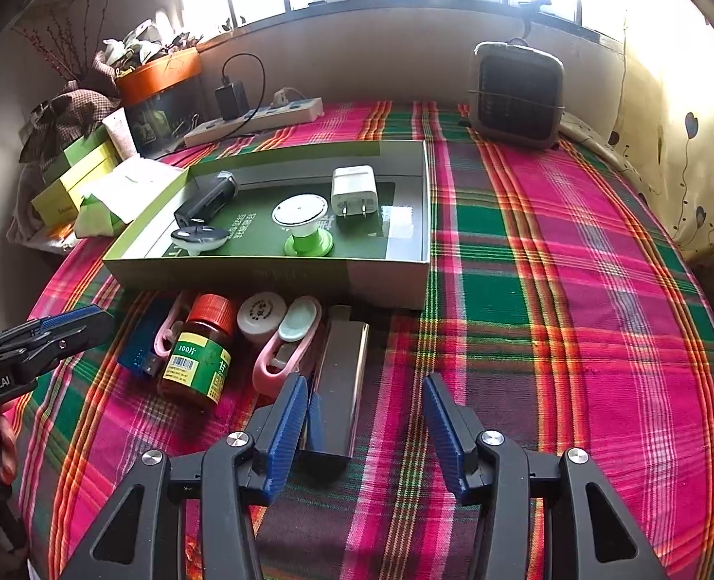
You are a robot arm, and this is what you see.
The range from the camera to the point at (x=189, y=351) is 12 cm.
For the point at (x=321, y=251) versus the point at (x=450, y=451), closer to the camera is the point at (x=450, y=451).
Of the point at (x=422, y=125) and the point at (x=151, y=303), the more remote from the camera is the point at (x=422, y=125).
The z-distance from the camera to the point at (x=564, y=327) is 14 cm.
